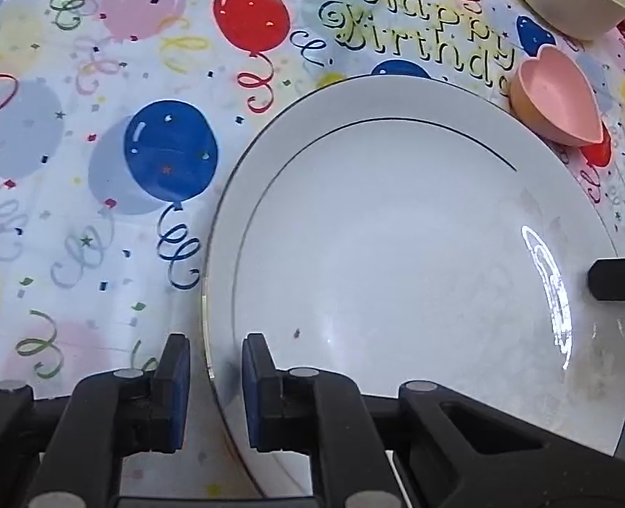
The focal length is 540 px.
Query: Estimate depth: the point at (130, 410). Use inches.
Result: 3.8in.
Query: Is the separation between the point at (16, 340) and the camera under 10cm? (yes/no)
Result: No
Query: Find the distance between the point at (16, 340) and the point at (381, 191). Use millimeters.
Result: Close to 149mm.
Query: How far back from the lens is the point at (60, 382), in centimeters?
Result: 16.7cm.
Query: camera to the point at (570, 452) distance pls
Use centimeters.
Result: That's 7.2cm.
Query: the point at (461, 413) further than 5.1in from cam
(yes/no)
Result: No
